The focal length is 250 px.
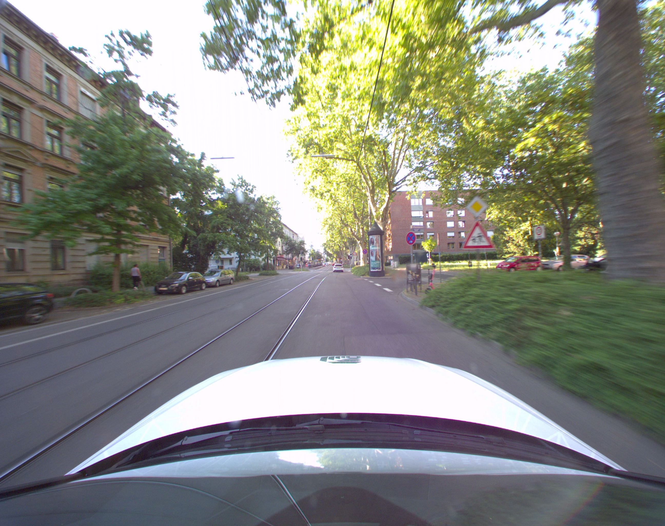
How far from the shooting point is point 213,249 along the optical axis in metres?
32.4

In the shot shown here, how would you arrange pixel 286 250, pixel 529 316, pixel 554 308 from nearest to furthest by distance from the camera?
1. pixel 554 308
2. pixel 529 316
3. pixel 286 250

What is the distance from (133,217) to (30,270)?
21.5 ft

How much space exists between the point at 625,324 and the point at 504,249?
55.6m

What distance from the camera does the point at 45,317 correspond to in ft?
28.0

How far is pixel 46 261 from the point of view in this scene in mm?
14393

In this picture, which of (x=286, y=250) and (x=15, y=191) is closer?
(x=15, y=191)

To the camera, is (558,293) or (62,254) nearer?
(558,293)

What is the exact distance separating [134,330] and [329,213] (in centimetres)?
2624

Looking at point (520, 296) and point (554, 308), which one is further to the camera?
point (520, 296)

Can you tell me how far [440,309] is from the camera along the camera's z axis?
6.70 metres

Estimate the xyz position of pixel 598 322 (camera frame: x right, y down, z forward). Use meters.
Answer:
(3.32, 0.77, 3.16)

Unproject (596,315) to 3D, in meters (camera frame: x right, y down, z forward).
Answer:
(3.45, 0.71, 3.32)

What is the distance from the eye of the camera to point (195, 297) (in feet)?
43.9

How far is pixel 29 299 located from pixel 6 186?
1021 centimetres

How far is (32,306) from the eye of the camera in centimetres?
819

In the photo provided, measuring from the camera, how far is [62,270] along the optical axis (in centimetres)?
1539

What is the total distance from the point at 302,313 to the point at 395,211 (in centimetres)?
6599

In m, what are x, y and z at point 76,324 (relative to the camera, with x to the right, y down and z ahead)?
(-8.03, 1.91, 7.66)

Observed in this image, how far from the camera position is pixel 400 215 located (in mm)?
69289

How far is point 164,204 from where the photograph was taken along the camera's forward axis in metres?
14.9

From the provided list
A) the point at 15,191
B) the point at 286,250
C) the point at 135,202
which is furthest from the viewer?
the point at 286,250

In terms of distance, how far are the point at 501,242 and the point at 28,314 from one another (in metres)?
61.7
